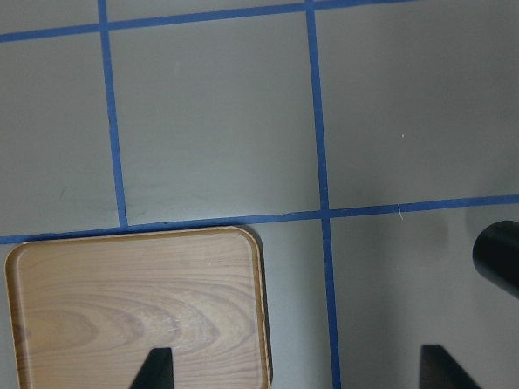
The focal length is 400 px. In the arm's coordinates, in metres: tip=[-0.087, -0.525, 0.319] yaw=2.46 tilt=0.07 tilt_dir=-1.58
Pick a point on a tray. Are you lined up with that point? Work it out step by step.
Tray: at (96, 301)
Where the gripper would land: (285, 244)
Gap right in the image ≈ -0.232 m
Gap up in the image ≈ -0.070 m
Image right, in the arm's axes = (cos(yaw), sin(yaw)) = (cos(2.46), sin(2.46)) = (-0.777, 0.630)
Image up, in the arm's axes = (-sin(yaw), cos(yaw)) = (-0.630, -0.777)
Move = gap right × image right + gap up × image up = -0.232 × (-0.777, 0.630) + (-0.070) × (-0.630, -0.777) = (0.224, -0.092) m
New position = tip + move = (-0.087, -0.525) + (0.224, -0.092) = (0.137, -0.617) m
Distance to move = √(0.224² + (-0.092)²) = 0.242 m
Lined up (within 0.02 m)? 0.242 ≥ 0.02, so no
